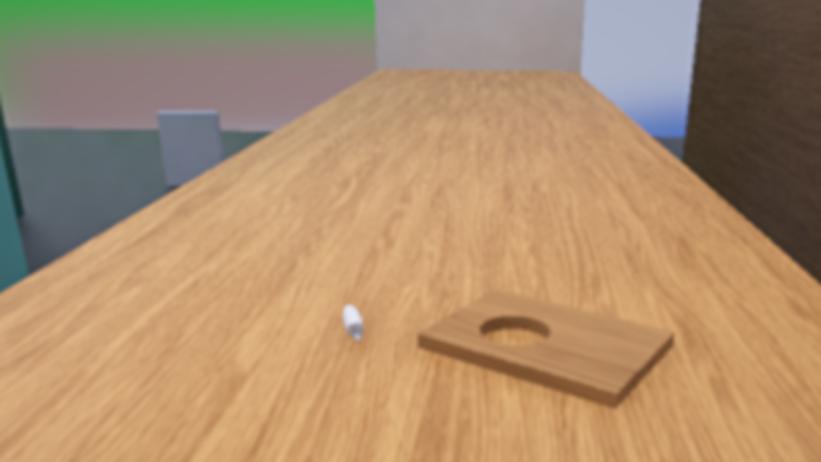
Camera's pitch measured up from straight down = 73°
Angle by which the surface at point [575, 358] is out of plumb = 90°
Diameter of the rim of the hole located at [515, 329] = 3.9cm
